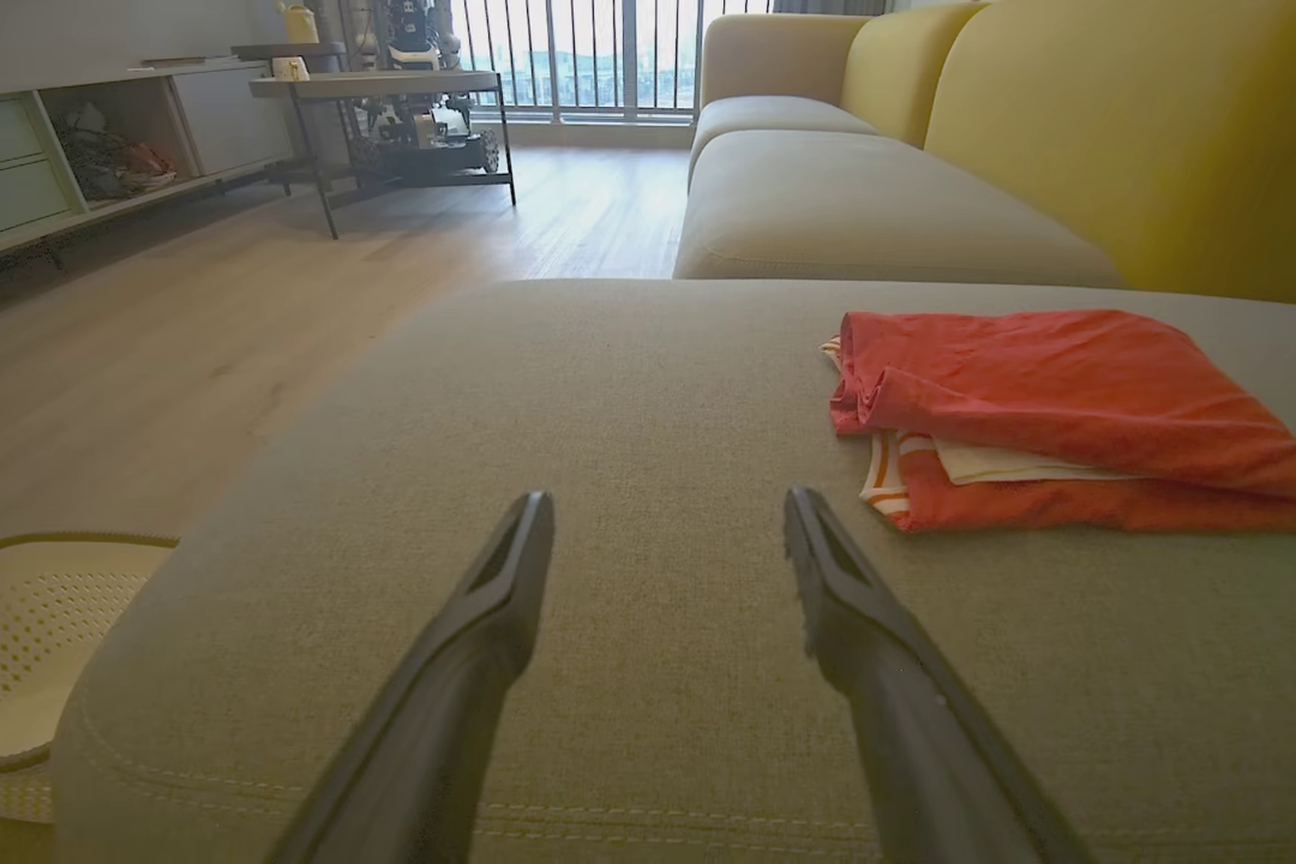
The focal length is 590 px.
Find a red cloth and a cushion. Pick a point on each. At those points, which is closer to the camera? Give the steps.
Red cloth: pixel (1089, 388), depth ~ 28.5 cm
Cushion: pixel (816, 205), depth ~ 81.0 cm
Compare the depths: 28.5 < 81.0
Closer to the camera: red cloth
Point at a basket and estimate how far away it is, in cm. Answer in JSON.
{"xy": [17, 652], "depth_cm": 54.3}
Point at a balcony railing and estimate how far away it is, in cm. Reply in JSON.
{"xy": [593, 58], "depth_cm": 355.1}
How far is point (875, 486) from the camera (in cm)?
27.5
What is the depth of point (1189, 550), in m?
0.248
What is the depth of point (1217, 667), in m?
0.213
